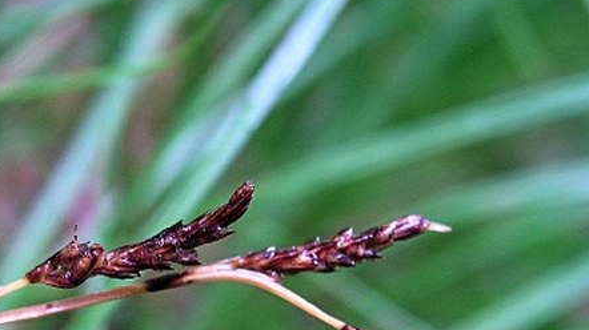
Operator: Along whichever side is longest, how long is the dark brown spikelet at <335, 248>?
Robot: 1.9 cm
